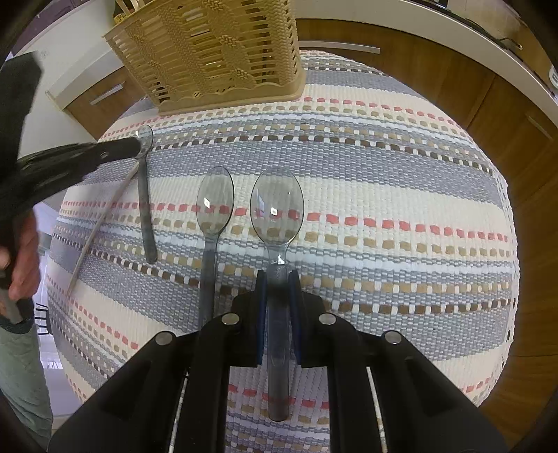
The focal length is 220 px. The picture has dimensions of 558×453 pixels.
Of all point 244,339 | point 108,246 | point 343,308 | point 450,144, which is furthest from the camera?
point 108,246

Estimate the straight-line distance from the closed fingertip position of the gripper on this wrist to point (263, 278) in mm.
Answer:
15

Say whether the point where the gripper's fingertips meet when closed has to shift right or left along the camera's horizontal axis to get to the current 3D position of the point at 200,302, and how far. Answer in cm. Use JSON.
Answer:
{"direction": "left", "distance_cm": 5.5}

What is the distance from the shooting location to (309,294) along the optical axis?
0.325 ft

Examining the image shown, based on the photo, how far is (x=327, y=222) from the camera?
0.141 meters

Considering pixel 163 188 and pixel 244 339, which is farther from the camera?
pixel 163 188

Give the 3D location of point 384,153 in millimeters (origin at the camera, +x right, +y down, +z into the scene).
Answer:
(86, -59, 152)

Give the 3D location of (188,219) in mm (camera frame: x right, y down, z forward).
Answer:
(-71, -6, 160)

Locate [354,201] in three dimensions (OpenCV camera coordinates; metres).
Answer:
(0.054, -0.018, 0.143)

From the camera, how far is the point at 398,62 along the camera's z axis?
217mm

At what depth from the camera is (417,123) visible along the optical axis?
0.519 ft

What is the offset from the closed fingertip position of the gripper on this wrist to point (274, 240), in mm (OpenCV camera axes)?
(-4, -27, 10)

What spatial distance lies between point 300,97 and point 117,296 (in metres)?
0.262

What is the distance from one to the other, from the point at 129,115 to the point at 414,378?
42.5 centimetres

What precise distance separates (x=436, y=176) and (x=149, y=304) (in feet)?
0.836

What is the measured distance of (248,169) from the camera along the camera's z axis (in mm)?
166

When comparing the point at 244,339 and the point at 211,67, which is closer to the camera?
the point at 244,339

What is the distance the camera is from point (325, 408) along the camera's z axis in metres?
0.099

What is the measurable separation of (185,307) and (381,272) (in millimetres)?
137

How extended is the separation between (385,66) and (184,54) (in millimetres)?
285

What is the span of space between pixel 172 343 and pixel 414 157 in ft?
0.664

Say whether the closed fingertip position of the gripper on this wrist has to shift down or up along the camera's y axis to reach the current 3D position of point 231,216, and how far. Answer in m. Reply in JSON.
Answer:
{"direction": "up", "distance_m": 0.044}

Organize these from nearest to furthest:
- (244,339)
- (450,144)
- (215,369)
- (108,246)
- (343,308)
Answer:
(215,369) < (244,339) < (343,308) < (450,144) < (108,246)

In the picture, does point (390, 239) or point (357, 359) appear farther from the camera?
point (390, 239)

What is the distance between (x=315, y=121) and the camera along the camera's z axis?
0.173m

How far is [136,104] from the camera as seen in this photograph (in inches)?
10.32

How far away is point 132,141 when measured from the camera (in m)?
0.148
